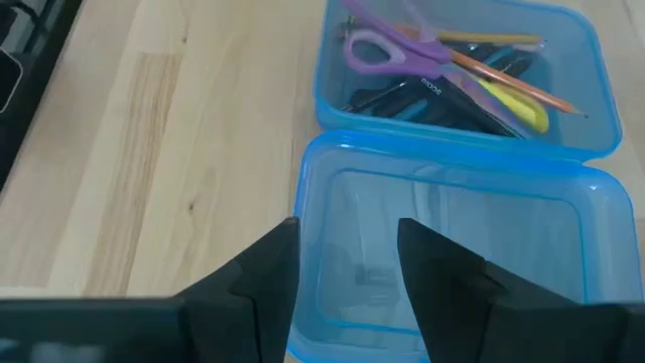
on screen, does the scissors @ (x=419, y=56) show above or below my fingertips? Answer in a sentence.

The scissors @ (x=419, y=56) appears above the fingertips in the shot.

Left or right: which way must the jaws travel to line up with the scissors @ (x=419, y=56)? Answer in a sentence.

Horizontally, the scissors @ (x=419, y=56) is offset from the gripper to the right.

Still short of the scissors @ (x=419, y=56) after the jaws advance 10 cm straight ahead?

Yep.

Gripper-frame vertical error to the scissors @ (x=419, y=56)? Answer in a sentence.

The gripper's vertical error to the scissors @ (x=419, y=56), expressed in its own frame, is 5.7 cm up.

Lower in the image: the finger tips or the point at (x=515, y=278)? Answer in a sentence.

In the image, the point at (x=515, y=278) appears lower than the finger tips.

